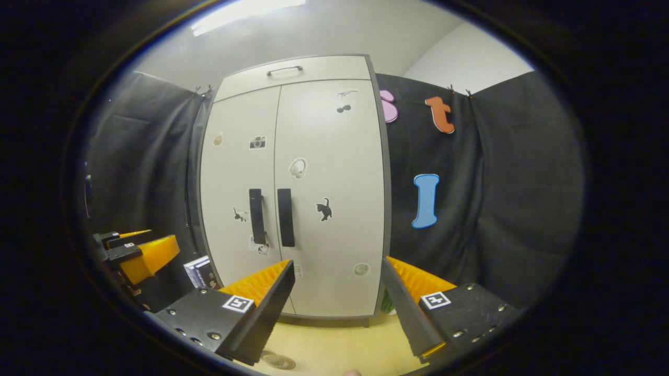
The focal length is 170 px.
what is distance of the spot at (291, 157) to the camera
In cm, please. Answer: 36.2
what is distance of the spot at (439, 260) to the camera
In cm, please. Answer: 72.7
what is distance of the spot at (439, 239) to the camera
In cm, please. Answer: 71.9
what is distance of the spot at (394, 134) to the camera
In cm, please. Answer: 69.0
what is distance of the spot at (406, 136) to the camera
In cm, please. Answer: 68.8
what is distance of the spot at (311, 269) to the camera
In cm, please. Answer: 37.5
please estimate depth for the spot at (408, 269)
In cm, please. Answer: 11.3
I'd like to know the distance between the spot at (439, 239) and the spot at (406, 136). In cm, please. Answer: 61.9
